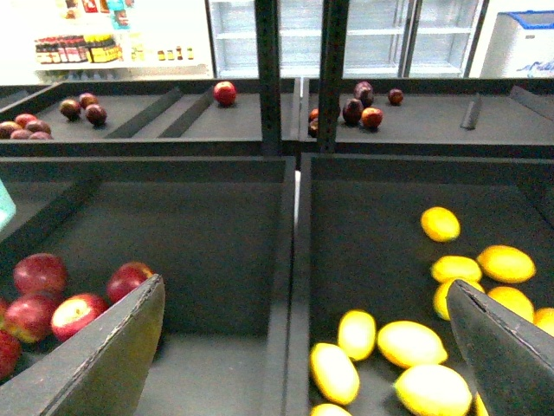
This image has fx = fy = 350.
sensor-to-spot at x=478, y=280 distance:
580 millimeters
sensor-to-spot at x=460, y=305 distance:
94 millimeters
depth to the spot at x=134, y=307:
82 millimeters
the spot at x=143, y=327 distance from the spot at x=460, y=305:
84 millimeters
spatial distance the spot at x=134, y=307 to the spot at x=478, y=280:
631 millimeters
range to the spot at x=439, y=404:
387 millimeters
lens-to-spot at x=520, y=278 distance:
587 millimeters
